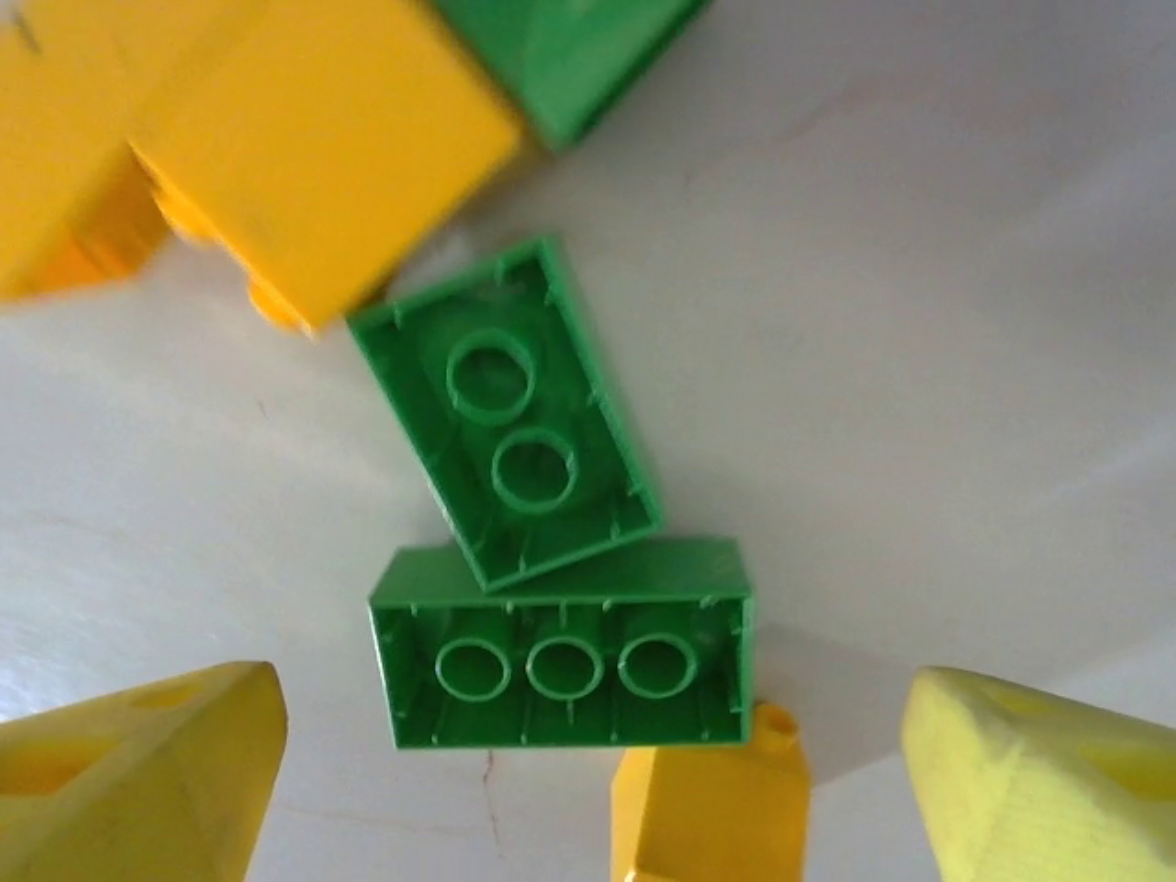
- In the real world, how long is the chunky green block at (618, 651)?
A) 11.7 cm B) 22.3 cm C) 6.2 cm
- C) 6.2 cm
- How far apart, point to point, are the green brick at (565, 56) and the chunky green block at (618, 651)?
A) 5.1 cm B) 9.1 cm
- B) 9.1 cm
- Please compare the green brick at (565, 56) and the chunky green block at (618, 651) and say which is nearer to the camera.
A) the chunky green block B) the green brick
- B) the green brick
